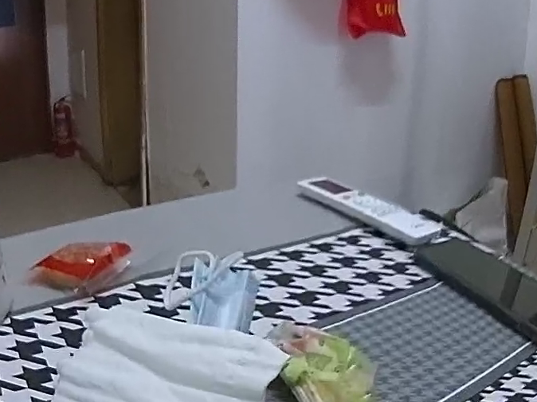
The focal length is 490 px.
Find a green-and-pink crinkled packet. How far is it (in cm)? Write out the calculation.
Pixel: (326, 375)
Endpoints: (293, 393), (360, 350)
Size in the image = sqrt((360 - 293)^2 + (393 - 350)^2) = 80 px
True size: about 4.6 cm
Distance from the camera = focal length * true size / size in the image = 490 * 4.6 / 80 = 28.2 cm
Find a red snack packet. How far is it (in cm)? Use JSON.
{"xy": [83, 263], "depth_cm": 40.3}
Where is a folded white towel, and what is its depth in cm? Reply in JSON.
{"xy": [166, 391], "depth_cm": 20.4}
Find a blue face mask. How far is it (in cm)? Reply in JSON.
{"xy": [218, 291], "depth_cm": 25.4}
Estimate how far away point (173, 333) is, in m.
0.223
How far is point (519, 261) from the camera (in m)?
1.323
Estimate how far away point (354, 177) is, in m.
1.710
